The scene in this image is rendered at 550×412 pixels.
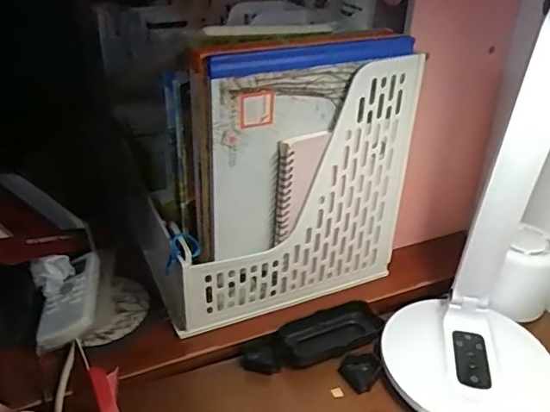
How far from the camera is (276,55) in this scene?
1.408ft

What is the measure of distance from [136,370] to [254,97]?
28.2 centimetres

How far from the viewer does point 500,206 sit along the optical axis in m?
0.463

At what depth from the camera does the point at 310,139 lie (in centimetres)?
47.6

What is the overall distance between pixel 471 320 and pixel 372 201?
0.161 meters

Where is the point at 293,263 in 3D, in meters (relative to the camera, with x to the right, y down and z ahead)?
(0.020, 0.061, 0.543)

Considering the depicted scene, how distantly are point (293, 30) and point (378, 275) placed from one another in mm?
312

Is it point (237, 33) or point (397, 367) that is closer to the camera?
point (237, 33)

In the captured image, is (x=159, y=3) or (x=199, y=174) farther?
(x=159, y=3)

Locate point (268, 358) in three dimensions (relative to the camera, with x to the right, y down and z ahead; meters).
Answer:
(-0.007, 0.157, 0.525)

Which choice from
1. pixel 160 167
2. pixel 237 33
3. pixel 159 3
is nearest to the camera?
pixel 237 33

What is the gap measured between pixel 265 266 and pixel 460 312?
213 mm

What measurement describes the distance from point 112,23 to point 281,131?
0.635m

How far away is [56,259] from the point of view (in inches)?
21.42

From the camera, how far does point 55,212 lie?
66.1 cm

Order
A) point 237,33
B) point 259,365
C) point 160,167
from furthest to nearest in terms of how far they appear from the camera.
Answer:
point 160,167
point 259,365
point 237,33

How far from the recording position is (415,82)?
0.504m

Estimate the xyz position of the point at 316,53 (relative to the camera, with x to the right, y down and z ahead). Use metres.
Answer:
(0.036, -0.133, 0.443)

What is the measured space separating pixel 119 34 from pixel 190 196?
0.607 m

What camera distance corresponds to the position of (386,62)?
18.53 inches

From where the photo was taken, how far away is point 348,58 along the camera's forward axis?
1.496 ft

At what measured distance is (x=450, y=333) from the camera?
0.529 metres

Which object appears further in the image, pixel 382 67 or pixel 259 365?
pixel 259 365
